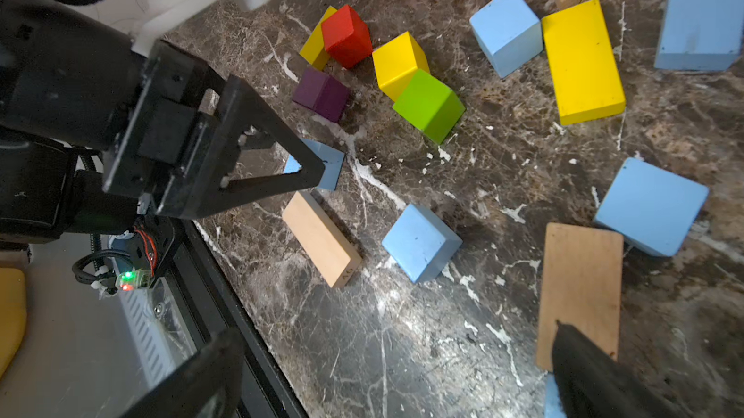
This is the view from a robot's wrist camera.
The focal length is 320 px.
- If only the left half of the picture were blacked out, would the long blue brick at (707, 1) be mostly blacked out too?
[A] yes
[B] no
- B
- Would a sideways shift to the camera's left take the gripper toward or away from the long blue brick at (707, 1)?
[A] toward
[B] away from
- B
